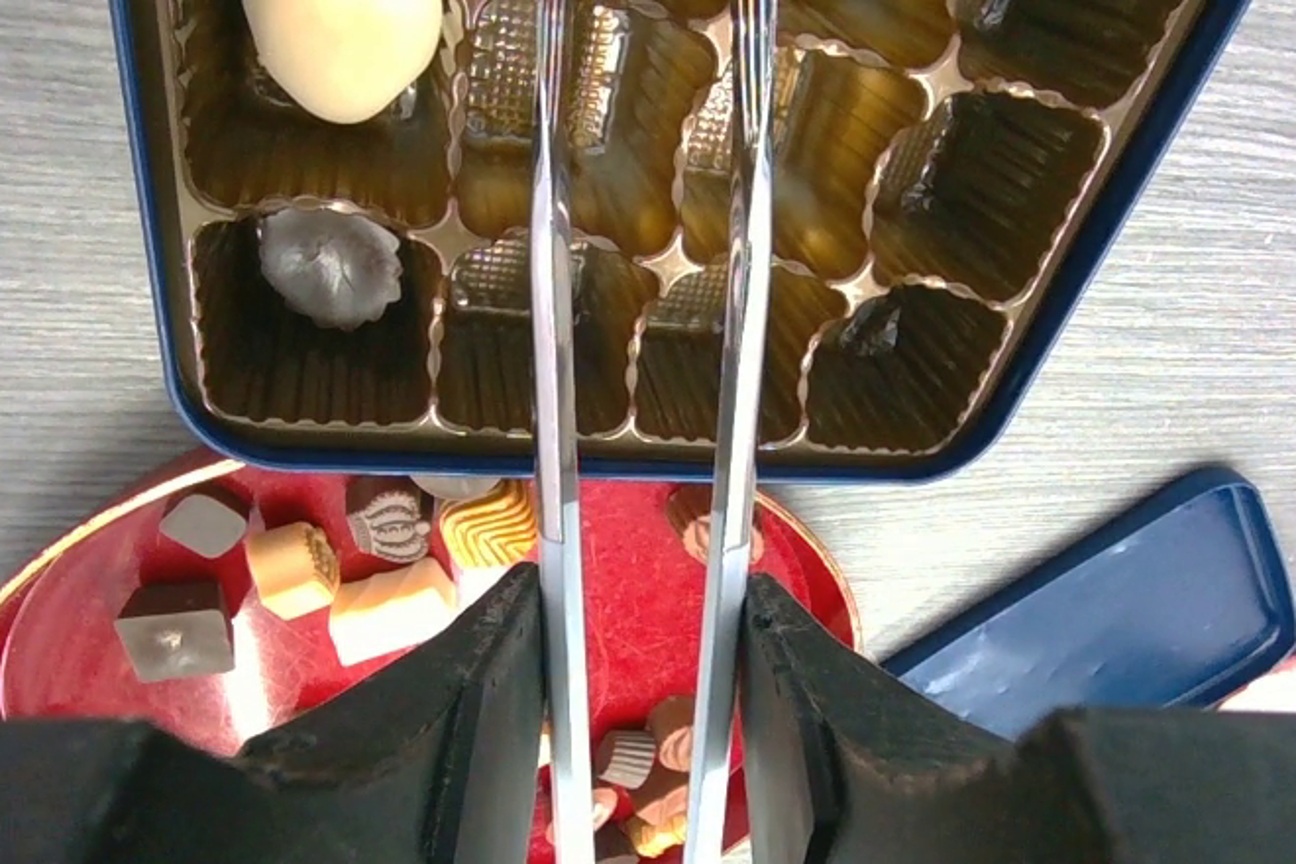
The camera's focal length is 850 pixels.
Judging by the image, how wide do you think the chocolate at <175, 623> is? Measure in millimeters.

about 28 mm

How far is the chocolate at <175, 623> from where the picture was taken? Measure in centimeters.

about 23.4 cm

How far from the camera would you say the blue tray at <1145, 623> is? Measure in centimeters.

about 39.1 cm

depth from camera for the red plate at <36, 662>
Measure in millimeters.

about 253 mm

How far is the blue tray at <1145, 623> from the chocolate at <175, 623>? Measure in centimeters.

about 39.5 cm

